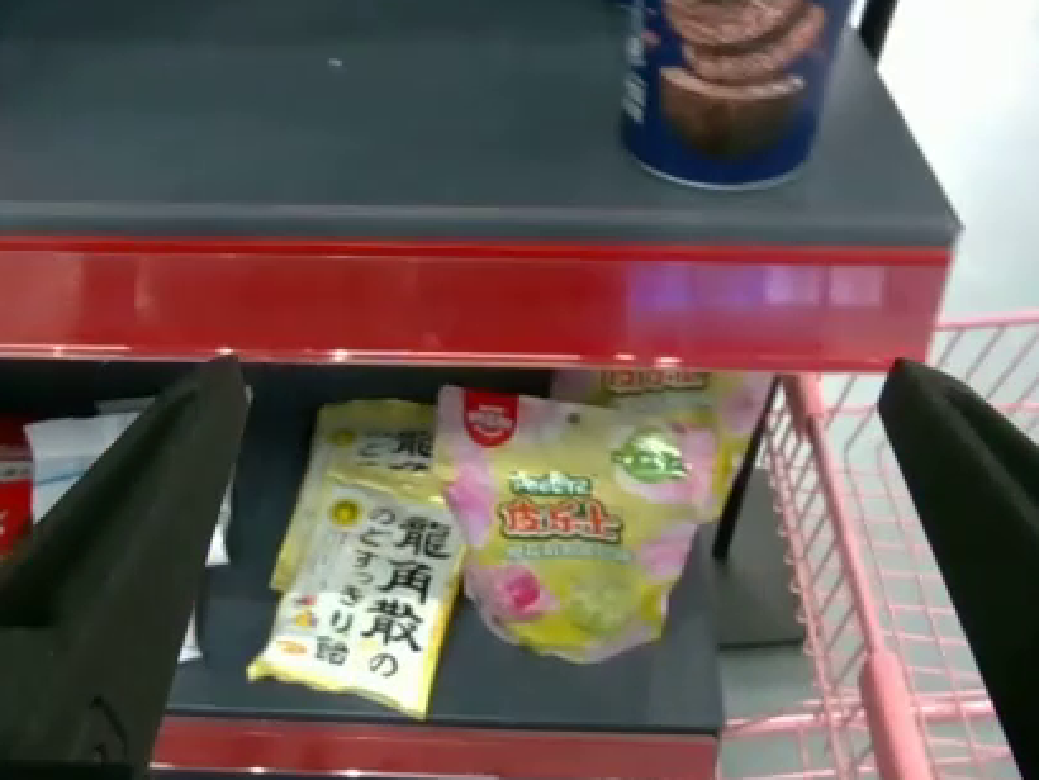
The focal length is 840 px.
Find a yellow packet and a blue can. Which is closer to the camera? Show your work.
Yellow packet: at (361, 616), depth ≈ 59.7 cm
Blue can: at (738, 18), depth ≈ 22.2 cm
Compare the depths: 22.2 < 59.7
Closer: blue can
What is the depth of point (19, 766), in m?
0.07
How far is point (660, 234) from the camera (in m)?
0.25
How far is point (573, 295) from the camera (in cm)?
25.5
